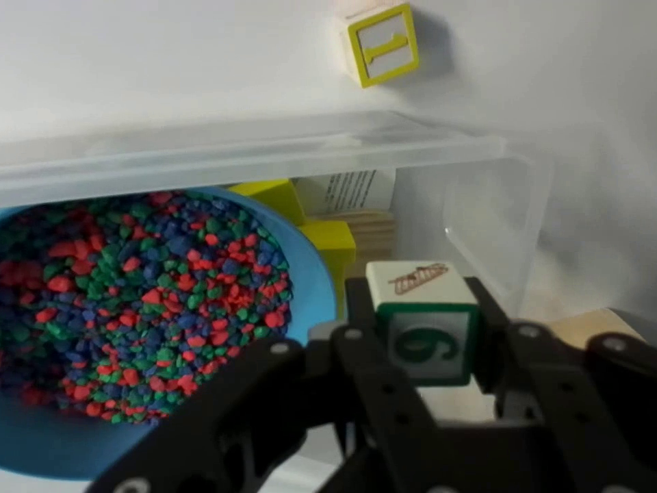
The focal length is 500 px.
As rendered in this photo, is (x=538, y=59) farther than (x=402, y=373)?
Yes

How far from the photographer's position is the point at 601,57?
0.959 ft

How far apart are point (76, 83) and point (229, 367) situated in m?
0.188

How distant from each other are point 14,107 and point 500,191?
27.6 cm

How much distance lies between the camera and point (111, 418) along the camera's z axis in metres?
0.264

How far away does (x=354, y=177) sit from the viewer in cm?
28.4

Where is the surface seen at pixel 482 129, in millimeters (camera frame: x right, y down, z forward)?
(91, -69, 299)

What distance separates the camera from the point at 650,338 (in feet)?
1.500

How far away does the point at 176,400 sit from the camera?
0.269 m

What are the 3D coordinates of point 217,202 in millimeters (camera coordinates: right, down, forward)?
(-48, -19, 220)

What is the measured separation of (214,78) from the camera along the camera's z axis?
0.249 m

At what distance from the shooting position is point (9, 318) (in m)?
0.212

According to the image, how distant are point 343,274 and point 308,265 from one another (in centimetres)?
4.4

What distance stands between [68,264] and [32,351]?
0.198 feet

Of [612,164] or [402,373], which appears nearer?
[402,373]

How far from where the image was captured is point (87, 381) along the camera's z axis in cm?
24.6

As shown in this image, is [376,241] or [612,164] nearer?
[376,241]

